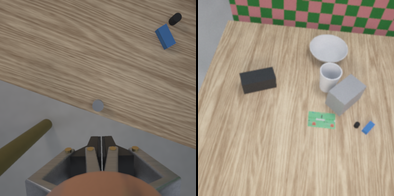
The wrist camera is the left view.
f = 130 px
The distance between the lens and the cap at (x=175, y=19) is 24 cm.
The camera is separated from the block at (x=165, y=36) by 25 cm.
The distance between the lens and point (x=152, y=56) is 27 cm.
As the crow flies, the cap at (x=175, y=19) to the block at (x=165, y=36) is 3 cm.
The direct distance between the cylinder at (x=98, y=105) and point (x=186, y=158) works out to 115 cm.
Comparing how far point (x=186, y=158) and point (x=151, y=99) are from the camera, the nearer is point (x=151, y=99).
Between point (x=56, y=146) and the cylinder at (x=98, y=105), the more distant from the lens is point (x=56, y=146).
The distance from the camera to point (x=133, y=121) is 28 cm.
